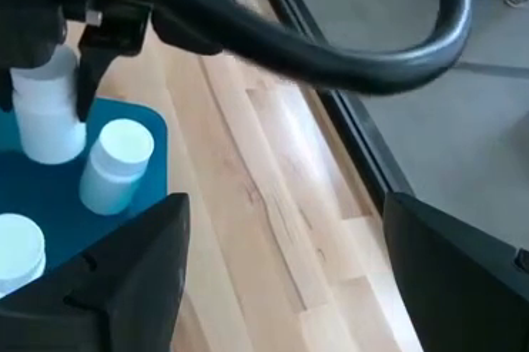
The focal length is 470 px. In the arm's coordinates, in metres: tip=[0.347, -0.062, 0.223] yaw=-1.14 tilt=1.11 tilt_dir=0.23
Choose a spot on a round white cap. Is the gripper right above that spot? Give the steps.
Round white cap: at (124, 146)
Spot straight below the gripper: below the image
Gap right in the image ~ -0.037 m
Gap up in the image ~ 0.136 m
Image right, in the arm's axes = (cos(yaw), sin(yaw)) = (cos(-1.14), sin(-1.14)) = (0.418, -0.909)
Image up, in the arm's axes = (-sin(yaw), cos(yaw)) = (0.909, 0.418)
Move = gap right * image right + gap up * image up = -0.037 * (0.418, -0.909) + 0.136 * (0.909, 0.418) = (0.108, 0.090) m
Target = tip + move = (0.347, -0.062) + (0.108, 0.090) = (0.455, 0.028) m
Distance to move = sqrt(0.108**2 + 0.090**2) = 0.141 m
Lined up (within 0.02 m)? 0.141 >= 0.02, so no
